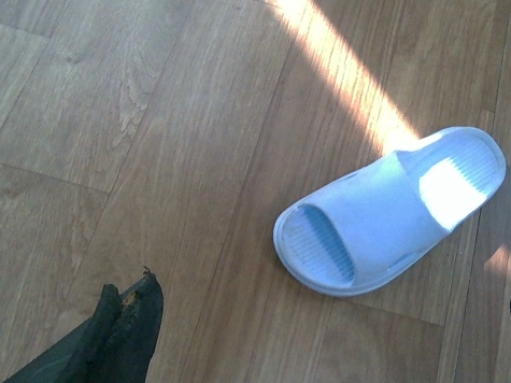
viewer distance to the pale blue slide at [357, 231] ... 37.1 cm
sideways move to the pale blue slide ... right by 4.6 cm
